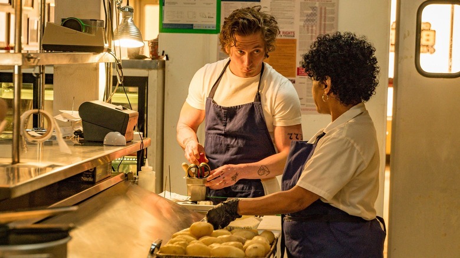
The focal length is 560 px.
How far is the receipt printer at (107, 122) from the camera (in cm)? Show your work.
Endpoints: (78, 114), (138, 114)
Actual span ≈ 28.0 cm
Apparent span = 138 − 78 = 60 px
Depth = focal length × actual span ÷ apparent span = 560 × 28.0 ÷ 60 = 261.3 cm
